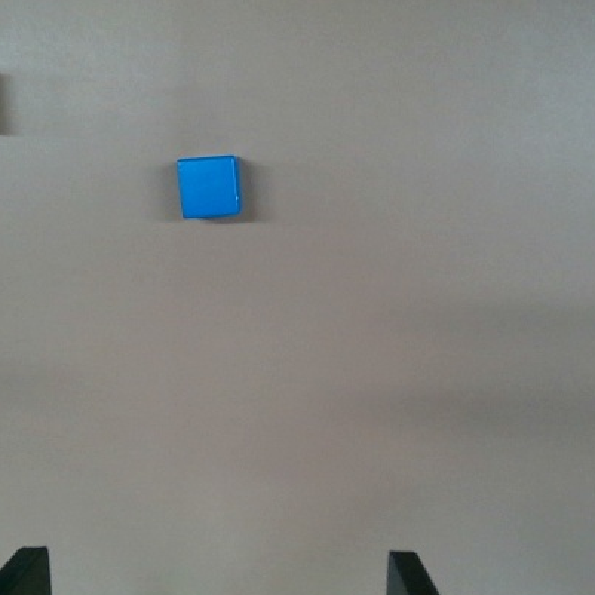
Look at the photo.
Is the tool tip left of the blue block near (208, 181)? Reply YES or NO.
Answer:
NO.
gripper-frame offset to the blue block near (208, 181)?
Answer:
Left 33 mm, up 170 mm, forward 351 mm.
